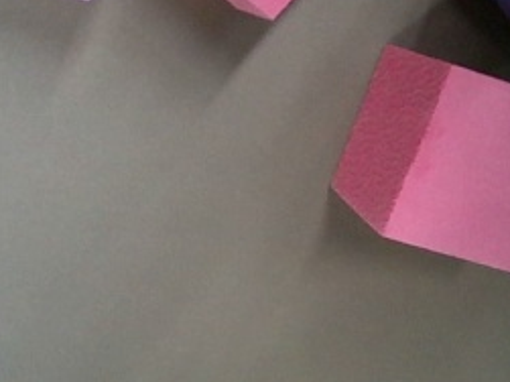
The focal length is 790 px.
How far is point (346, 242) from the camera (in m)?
0.324
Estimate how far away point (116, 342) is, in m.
0.327
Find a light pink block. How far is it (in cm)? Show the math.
Pixel: (464, 161)
Opposite edges: (437, 251), (494, 79)
Size in pixels = sqrt((494 - 437)**2 + (251 - 79)**2) = 181 px
Real size ~ 6.0 cm
Distance = focal length * real size / size in pixels = 790 * 6.0 / 181 = 26.2 cm
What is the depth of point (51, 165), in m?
0.306
